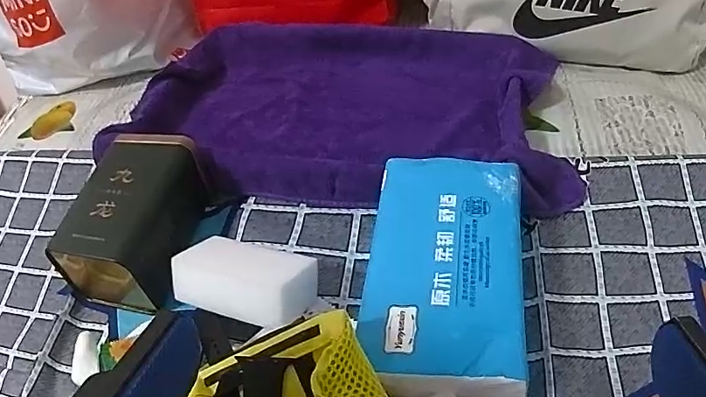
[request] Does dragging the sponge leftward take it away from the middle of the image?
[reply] yes
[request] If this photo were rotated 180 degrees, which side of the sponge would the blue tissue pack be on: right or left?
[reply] left
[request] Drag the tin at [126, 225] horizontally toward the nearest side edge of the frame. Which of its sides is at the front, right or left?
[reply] left
